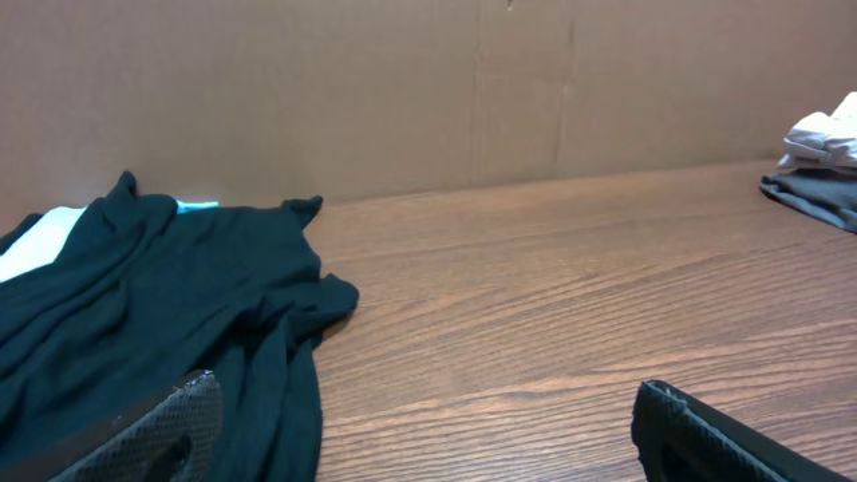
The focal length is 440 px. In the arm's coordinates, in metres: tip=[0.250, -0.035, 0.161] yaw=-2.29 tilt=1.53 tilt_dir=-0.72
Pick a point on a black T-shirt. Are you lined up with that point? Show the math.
Black T-shirt: at (160, 308)
Going straight down, the gripper lands: below the picture
Error right in the picture ≈ -0.238 m
Error up in the picture ≈ 0.237 m
Picture right, in the arm's axes = (cos(yaw), sin(yaw)) = (cos(-2.29), sin(-2.29)) = (-0.659, -0.752)
Picture up, in the arm's axes = (-sin(yaw), cos(yaw)) = (0.752, -0.659)
Move = error right × picture right + error up × picture up = -0.238 × (-0.659, -0.752) + 0.237 × (0.752, -0.659) = (0.335, 0.023) m
New position = tip + move = (0.250, -0.035) + (0.335, 0.023) = (0.585, -0.012) m
Length of the move = √(0.335² + 0.023²) = 0.336 m
Lined up (within 0.02 m)? 0.336 ≥ 0.02, so no
